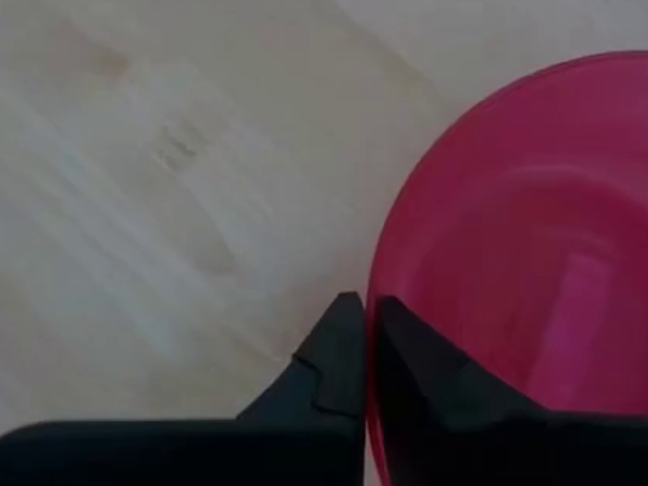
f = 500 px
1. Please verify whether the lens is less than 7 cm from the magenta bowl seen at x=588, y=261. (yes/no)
No
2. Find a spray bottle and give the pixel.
Not found
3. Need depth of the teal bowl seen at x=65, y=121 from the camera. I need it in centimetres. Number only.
No teal bowl in view
